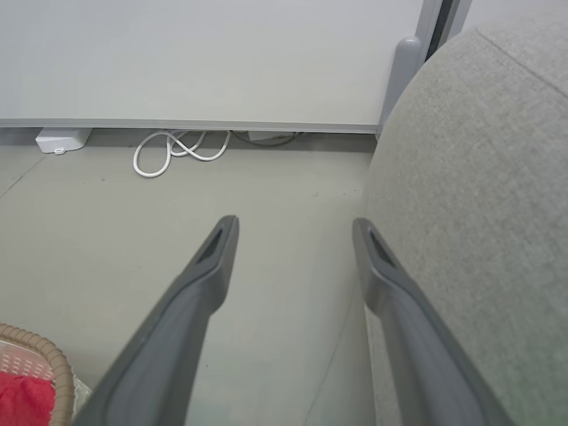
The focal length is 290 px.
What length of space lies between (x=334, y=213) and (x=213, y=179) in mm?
250

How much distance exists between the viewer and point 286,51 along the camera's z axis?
48.2 cm

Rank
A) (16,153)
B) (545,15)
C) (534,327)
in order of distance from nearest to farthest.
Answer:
(534,327) < (545,15) < (16,153)

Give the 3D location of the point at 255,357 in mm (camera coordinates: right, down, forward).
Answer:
(-35, 176, 356)

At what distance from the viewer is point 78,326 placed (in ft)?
1.263

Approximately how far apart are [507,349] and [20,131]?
39.28 inches

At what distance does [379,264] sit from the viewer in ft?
0.262

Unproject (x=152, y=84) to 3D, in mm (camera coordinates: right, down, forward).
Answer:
(-243, -237, 540)

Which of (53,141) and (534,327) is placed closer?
(534,327)

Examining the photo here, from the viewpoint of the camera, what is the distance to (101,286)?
0.425 metres

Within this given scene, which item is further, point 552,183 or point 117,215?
point 117,215

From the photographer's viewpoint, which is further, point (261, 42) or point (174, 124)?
point (174, 124)

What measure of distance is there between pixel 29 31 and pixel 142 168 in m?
0.288

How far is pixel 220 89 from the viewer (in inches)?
21.15

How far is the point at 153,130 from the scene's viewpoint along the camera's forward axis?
0.712 m

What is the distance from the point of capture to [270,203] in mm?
536

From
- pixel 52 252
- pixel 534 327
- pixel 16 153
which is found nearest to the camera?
pixel 534 327

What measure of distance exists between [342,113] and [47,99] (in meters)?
0.583

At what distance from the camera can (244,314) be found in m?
0.393

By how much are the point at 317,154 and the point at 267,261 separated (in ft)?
0.985

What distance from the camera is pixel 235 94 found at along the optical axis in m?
0.544

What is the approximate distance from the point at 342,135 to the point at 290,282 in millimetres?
421

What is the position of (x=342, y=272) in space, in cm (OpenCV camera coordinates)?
(8.8, 9.0, 43.5)
